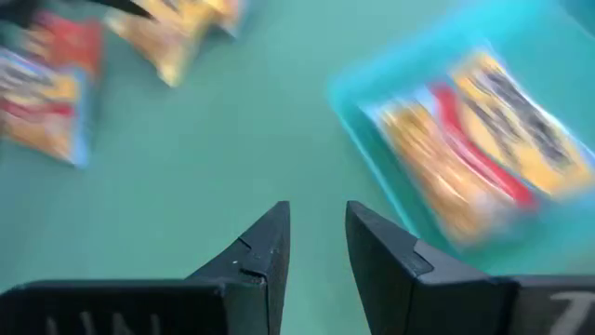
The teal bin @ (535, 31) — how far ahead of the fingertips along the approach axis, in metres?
That'd be 0.221 m.
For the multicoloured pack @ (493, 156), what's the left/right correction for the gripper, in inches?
For the multicoloured pack @ (493, 156): 5.4 in to the right.
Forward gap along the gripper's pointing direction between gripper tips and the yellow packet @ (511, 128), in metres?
Close to 0.127 m.
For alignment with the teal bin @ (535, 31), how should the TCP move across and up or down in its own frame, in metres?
The sideways and vertical offset from the gripper's axis to the teal bin @ (535, 31) is 0.219 m to the right and 0.077 m up.
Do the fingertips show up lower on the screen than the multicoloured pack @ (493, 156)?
Yes.
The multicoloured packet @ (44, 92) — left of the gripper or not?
yes
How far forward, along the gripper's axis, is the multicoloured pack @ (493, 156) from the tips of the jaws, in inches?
4.8 in.
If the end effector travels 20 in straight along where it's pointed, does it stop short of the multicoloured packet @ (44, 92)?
no
